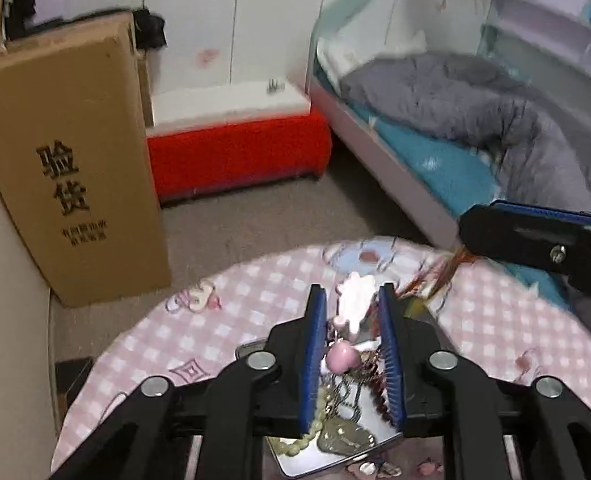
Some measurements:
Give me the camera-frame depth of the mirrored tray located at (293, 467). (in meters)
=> The mirrored tray located at (293, 467) sits about 0.22 meters away.
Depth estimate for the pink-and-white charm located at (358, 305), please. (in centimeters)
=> Depth: 13 centimeters.
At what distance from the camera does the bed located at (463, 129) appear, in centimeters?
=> It's roughly 107 centimeters from the lens.
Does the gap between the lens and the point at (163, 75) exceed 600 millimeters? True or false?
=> true
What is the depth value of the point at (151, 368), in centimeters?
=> Maybe 27 centimeters.
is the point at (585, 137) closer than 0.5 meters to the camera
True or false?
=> false
